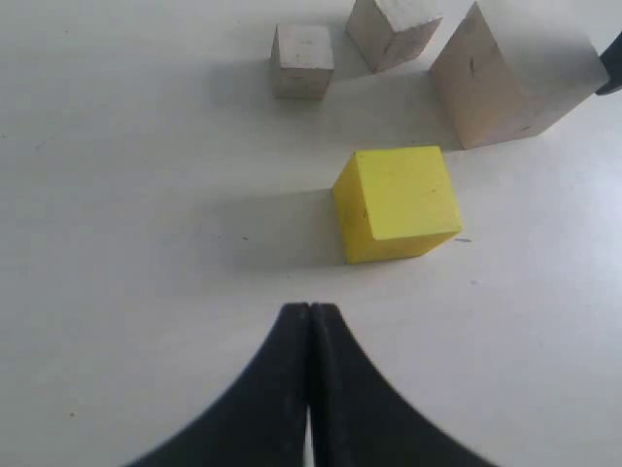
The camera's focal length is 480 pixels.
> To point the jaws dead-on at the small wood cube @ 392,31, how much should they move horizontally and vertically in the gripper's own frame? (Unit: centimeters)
To center the small wood cube @ 392,31 on the tool axis, the gripper moves 6.0 centimeters right and 7.2 centimeters up.
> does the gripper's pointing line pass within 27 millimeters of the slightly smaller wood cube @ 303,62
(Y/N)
N.
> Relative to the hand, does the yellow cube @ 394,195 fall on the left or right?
Should be right.
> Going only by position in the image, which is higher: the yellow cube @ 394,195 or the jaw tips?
In the image, the yellow cube @ 394,195 appears higher than the jaw tips.
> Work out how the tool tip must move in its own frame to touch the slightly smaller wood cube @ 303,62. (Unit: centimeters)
You'd move 0.6 centimeters left, 5.1 centimeters up and 26.0 centimeters forward.
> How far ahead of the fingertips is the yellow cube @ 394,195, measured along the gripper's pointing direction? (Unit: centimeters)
17.9 centimeters along the approach axis.
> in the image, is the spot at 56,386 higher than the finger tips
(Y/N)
N.
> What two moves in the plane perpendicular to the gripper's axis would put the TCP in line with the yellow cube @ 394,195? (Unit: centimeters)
Aligning the claw with the yellow cube @ 394,195 in the tool frame takes 5.1 centimeters right and 2.2 centimeters down.
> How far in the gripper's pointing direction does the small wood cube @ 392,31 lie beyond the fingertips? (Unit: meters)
Close to 0.283 meters.
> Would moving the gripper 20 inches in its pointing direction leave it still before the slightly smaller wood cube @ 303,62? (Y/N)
N.
